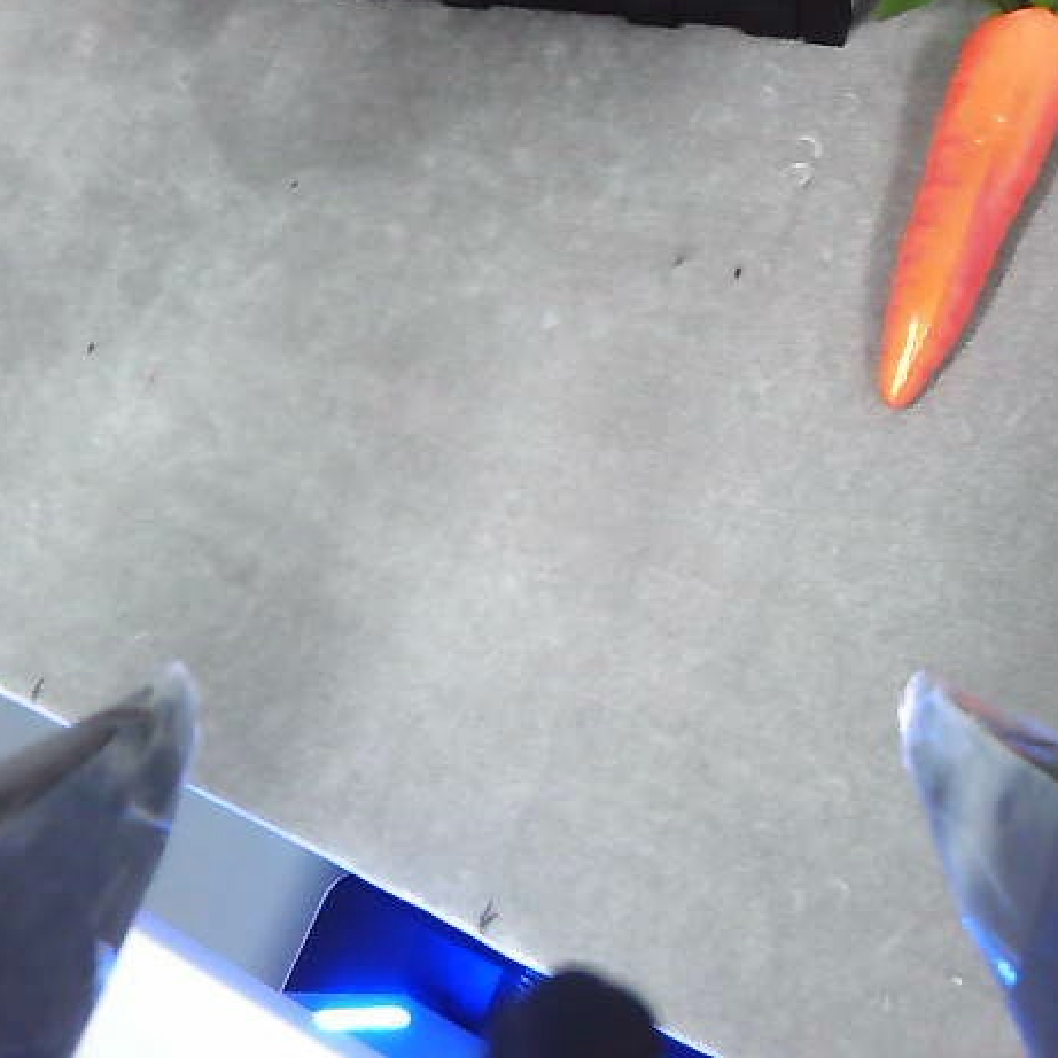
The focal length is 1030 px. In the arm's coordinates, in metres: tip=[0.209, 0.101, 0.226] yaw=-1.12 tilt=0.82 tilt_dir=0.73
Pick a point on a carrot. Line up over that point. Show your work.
Carrot: pixel (971, 184)
Where the gripper would land: (742, 851)
Gap right in the picture ≈ 0.091 m
Gap up in the picture ≈ 0.204 m
Picture right, in the arm's axes = (cos(yaw), sin(yaw)) = (cos(-1.12), sin(-1.12)) = (0.436, -0.900)
Picture up, in the arm's axes = (-sin(yaw), cos(yaw)) = (0.900, 0.436)
Move = gap right × picture right + gap up × picture up = 0.091 × (0.436, -0.900) + 0.204 × (0.900, 0.436) = (0.223, 0.007) m
Target = tip + move = (0.209, 0.101) + (0.223, 0.007) = (0.432, 0.108) m
Length of the move = √(0.223² + 0.007²) = 0.223 m
Lined up before the move (within 0.02 m)? 0.223 ≥ 0.02, so no
